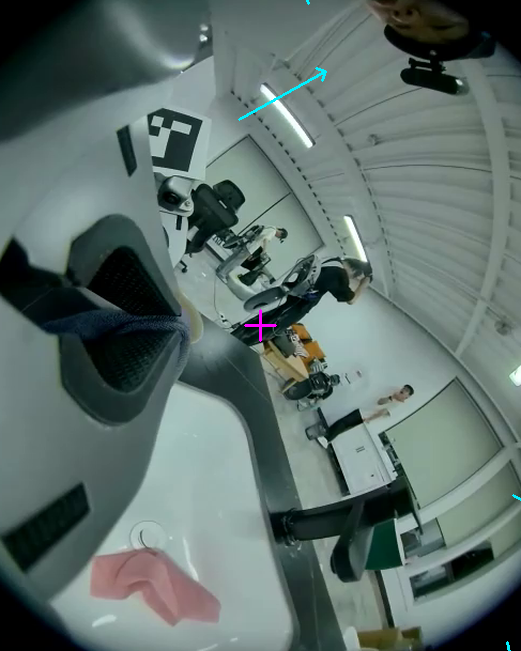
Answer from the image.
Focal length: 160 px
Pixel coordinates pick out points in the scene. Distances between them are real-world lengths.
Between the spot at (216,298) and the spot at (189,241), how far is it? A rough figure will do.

3 ft

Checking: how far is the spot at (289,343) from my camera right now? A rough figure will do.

6 ft

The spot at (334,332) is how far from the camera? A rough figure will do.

12 ft

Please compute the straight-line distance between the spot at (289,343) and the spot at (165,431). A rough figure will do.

5 ft

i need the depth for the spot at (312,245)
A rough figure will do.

14 ft

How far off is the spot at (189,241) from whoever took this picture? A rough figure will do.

5 ft

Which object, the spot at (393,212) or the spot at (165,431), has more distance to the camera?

the spot at (393,212)

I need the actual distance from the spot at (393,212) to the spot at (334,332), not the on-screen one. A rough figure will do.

9 ft

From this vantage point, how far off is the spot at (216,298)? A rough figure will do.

8 ft

